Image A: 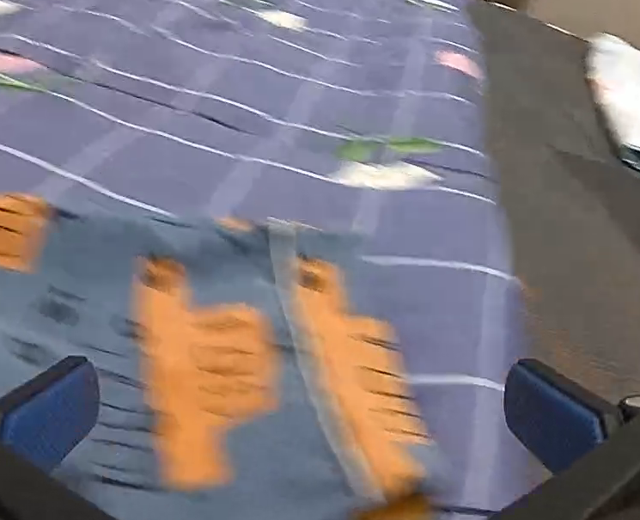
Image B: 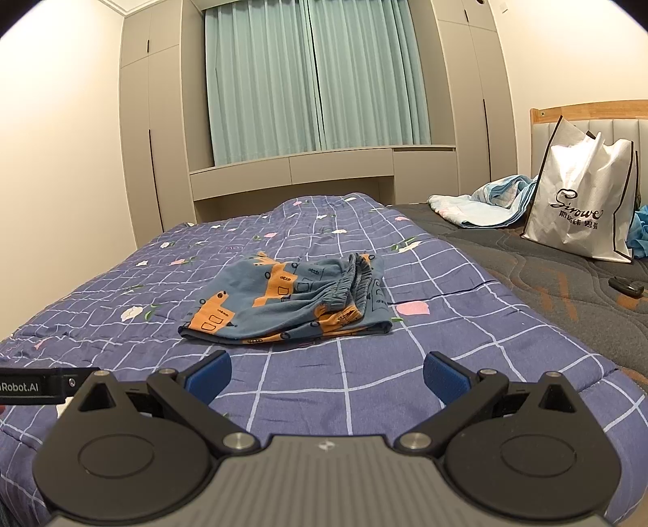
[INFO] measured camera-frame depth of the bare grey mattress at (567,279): 0.416 metres
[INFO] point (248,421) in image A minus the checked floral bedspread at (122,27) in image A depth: -0.233 metres
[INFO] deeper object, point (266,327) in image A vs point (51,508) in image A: point (266,327) in image A
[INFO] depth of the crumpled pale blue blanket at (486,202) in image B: 1.052 metres
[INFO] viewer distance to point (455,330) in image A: 0.252 metres
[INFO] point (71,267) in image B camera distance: 1.233 metres
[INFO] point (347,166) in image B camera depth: 1.828 metres
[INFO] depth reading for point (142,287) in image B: 0.556 metres
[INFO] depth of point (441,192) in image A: 0.337 metres
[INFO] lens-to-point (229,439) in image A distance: 0.190 metres
